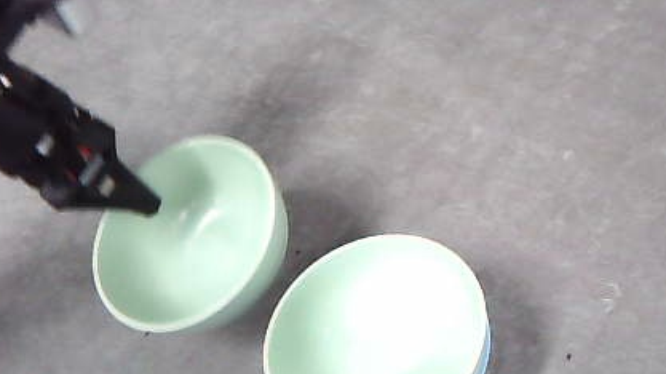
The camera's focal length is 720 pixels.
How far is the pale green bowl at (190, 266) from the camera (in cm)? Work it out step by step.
Physical size ≈ 14.6 cm
Edge pixels: (126, 325), (258, 159)
Size in the image = sqrt((258 - 126)^2 + (325 - 159)^2) = 212 px
Distance from the camera = focal length * physical size / size in the image = 720 * 14.6 / 212 = 49.6 cm
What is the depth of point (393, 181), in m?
0.562
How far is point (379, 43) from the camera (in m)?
0.644
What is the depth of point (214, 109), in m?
0.635
